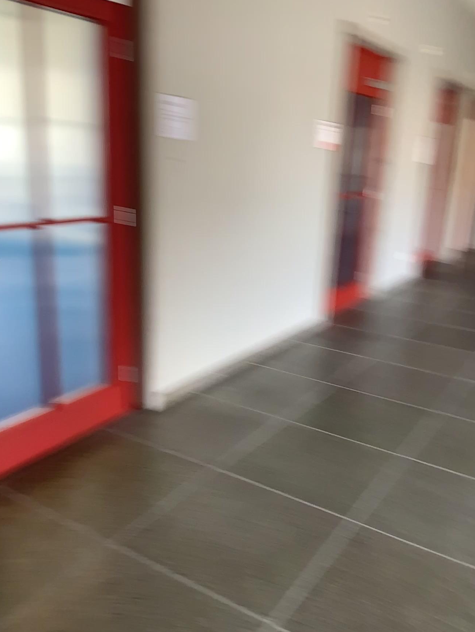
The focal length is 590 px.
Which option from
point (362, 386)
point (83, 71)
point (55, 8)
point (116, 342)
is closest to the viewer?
point (55, 8)

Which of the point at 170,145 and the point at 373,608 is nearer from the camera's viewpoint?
the point at 373,608

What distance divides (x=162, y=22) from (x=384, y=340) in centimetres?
303

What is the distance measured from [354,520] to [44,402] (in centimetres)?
152

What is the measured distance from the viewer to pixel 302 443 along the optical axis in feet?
9.96

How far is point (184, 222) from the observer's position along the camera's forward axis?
344 cm

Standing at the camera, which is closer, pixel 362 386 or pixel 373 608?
pixel 373 608

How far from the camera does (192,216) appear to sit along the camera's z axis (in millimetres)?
3502

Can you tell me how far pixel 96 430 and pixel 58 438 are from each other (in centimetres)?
24

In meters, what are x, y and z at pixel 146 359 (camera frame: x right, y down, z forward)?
(-0.52, 0.25, 3.36)

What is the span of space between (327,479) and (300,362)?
1654mm

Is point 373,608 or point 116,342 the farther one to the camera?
point 116,342

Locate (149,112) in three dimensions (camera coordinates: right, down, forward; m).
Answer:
(-0.45, -1.04, 3.00)

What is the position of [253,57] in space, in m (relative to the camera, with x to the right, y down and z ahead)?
(0.10, -1.64, 3.73)

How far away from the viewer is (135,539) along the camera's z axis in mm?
2221

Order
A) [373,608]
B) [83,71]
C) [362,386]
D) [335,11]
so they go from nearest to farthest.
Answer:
[373,608], [83,71], [362,386], [335,11]

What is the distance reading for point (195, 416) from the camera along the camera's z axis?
3.31 meters

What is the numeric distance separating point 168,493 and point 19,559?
2.16 feet

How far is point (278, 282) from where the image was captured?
15.2 ft

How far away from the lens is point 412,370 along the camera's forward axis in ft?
13.8

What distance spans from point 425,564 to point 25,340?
1.91 metres

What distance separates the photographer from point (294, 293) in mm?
4944

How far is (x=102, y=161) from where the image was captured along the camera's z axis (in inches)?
113
